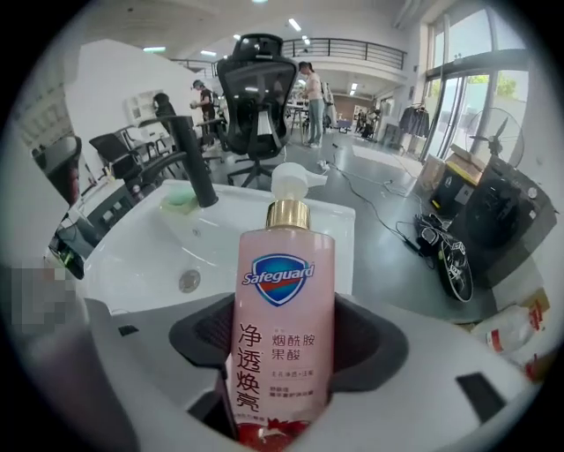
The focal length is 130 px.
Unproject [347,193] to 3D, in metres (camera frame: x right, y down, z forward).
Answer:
(0.565, -0.332, 1.137)

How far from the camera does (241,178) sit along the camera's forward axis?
141.0 cm

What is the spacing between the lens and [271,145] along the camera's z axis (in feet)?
3.237

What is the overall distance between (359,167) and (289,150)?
1108 millimetres

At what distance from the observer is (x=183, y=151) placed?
0.629 ft

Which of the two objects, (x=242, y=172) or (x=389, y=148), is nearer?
(x=242, y=172)

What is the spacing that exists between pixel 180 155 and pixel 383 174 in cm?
189.8

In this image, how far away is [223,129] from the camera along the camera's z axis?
91.3cm

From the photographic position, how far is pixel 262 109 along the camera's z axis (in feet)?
2.495

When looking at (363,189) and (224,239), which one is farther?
(363,189)

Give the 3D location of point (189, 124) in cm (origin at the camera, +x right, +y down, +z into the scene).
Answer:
(-17.1, -18.9, 17.0)

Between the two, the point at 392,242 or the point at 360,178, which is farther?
the point at 360,178

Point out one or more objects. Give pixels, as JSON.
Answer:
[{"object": "pink bottle", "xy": [283, 327]}]

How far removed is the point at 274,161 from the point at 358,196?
43.92 inches

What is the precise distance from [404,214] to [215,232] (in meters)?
1.343

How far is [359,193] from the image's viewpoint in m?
1.130

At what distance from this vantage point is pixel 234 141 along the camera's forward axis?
892 millimetres

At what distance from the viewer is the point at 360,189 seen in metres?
1.173
